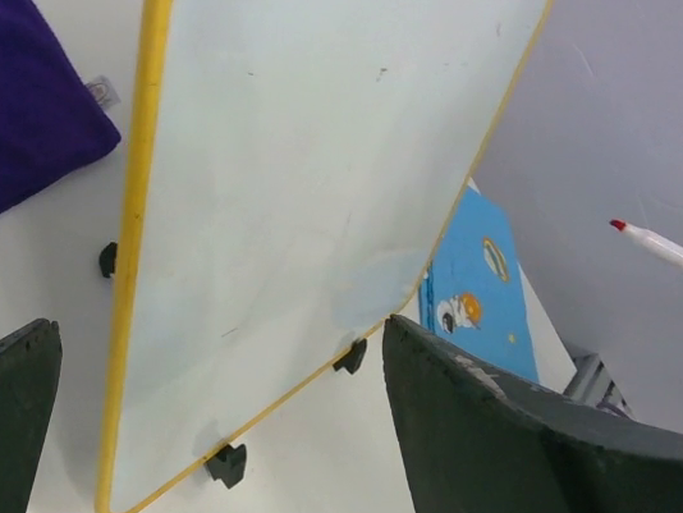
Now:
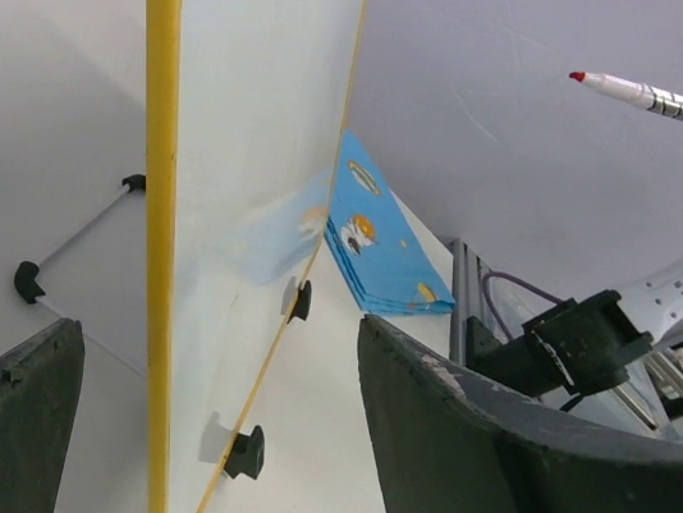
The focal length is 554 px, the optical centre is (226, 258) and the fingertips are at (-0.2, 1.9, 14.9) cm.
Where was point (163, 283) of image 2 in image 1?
[128, 282]
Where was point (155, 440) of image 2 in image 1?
[107, 412]
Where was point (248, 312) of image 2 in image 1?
[264, 337]
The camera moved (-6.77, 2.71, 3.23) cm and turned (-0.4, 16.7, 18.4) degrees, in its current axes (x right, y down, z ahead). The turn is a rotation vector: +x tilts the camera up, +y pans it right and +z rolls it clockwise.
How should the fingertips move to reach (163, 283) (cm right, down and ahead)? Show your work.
Match in image 1: (128, 282)
Lens distortion: small
Without the rotation = (128, 282) rotated by (0.4, -16.7, -18.4) degrees = (-36, 341)
Parallax in x = -36 - 163 = -199 px
Pixels from centre = -36 - 226 = -262 px
Depth = (focal length * move right - pixels from centre * move ahead) / parallax = (554 * (-6.77) - (-262) * 3.23) / (-199) = (-3750.58 - (-846.26)) / (-199) = -2904.32 / (-199) = 14.6 cm
Right of the camera = (x - centre x) * depth / focal length = (163 - 226) * 14.6 / 554 = -1.7 cm
Down from the camera = (y - centre y) * depth / focal length = (283 - 258) * 14.6 / 554 = 0.7 cm
Offset = (right, down, depth) - fingertips = (-1.7, 0.7, 14.6) - (-0.2, 1.9, 14.9) = (-1.5, -1.2, -0.3) cm
If I closed now, would that point be between the fingertips? maybe
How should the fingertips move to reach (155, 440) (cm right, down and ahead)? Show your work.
Match in image 1: (107, 412)
Lens distortion: small
Without the rotation = (107, 412) rotated by (0.4, -16.7, -18.4) degrees = (-12, 483)
Parallax in x = -12 - 155 = -167 px
Pixels from centre = -12 - 226 = -238 px
Depth = (focal length * move right - pixels from centre * move ahead) / parallax = (554 * (-6.77) - (-238) * 3.23) / (-167) = (-3750.58 - (-768.74)) / (-167) = -2981.84 / (-167) = 17.9 cm
Right of the camera = (x - centre x) * depth / focal length = (155 - 226) * 17.9 / 554 = -2.3 cm
Down from the camera = (y - centre y) * depth / focal length = (440 - 258) * 17.9 / 554 = 5.9 cm
Offset = (right, down, depth) - fingertips = (-2.3, 5.9, 17.9) - (-0.2, 1.9, 14.9) = (-2.1, 4.0, 3.0) cm
If I closed now, would that point be between the fingertips? no
